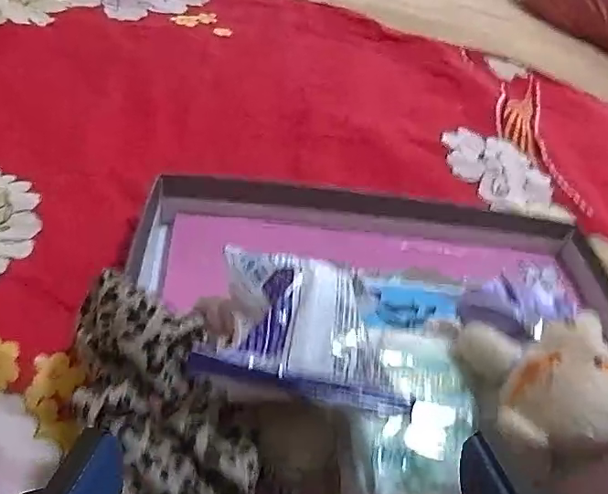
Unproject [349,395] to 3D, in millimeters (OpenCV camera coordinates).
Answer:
(15, 49, 181)

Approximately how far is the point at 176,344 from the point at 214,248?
0.144 meters

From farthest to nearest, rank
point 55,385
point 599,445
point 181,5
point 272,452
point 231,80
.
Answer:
point 181,5 > point 231,80 > point 55,385 > point 272,452 > point 599,445

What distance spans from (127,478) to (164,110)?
31.8 cm

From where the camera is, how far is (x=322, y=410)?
213 mm

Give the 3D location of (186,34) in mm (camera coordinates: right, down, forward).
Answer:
(-113, -209, 516)

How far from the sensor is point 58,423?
0.740 ft

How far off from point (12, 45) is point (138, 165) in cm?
21.7

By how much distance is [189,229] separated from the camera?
344mm

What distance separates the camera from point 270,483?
0.206 metres

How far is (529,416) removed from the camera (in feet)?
0.608

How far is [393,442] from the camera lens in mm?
196

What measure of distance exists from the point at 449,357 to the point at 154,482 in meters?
0.129

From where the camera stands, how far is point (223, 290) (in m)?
0.314

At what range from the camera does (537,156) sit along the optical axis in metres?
0.498

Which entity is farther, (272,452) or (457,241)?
(457,241)

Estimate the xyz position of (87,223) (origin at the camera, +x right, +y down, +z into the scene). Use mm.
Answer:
(-130, -16, 323)

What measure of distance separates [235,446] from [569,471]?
0.132 meters

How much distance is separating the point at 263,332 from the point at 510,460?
0.109 metres

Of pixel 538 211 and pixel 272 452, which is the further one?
pixel 538 211

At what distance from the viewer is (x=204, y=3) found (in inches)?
22.44

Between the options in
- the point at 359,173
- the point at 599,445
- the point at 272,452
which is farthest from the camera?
the point at 359,173

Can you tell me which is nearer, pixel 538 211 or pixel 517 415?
pixel 517 415
